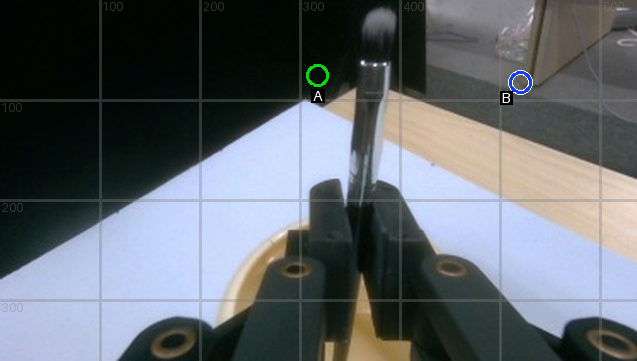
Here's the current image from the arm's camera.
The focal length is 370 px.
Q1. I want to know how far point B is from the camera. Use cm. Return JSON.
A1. {"result_cm": 171.0}

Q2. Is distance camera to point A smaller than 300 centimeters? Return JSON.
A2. {"result": true}

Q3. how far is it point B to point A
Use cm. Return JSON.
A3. {"result_cm": 101.4}

